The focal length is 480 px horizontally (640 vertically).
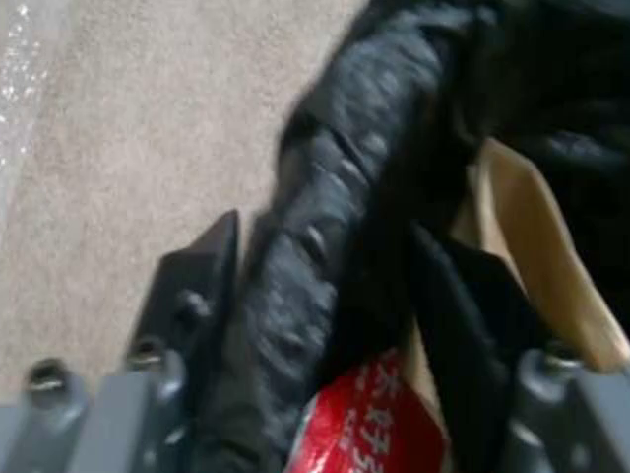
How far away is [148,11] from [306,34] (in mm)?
153

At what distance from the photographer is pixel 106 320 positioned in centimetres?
36.6

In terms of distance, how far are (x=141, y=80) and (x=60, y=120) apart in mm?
76

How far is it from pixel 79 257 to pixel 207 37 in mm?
194

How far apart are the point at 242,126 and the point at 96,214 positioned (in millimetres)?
138

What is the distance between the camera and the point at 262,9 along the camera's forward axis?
0.473m

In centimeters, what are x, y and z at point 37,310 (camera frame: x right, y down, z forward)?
(-22.0, 4.4, 36.2)

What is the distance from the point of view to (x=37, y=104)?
41.5 cm

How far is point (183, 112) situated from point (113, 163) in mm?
70

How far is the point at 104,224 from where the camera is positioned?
390 millimetres

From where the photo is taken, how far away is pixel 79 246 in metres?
0.382

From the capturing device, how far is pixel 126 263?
38.2 centimetres

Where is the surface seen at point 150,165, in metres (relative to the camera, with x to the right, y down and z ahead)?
(-0.144, -0.046, 0.411)

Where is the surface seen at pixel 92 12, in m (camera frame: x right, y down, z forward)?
(-0.214, -0.161, 0.451)

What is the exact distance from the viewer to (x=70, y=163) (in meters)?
0.402

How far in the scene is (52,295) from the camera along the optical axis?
367mm

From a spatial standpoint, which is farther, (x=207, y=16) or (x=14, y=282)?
(x=207, y=16)

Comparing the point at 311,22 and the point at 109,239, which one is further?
the point at 311,22

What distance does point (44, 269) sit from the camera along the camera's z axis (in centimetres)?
37.3

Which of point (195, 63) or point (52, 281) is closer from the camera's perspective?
point (52, 281)

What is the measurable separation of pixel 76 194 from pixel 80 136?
0.043m
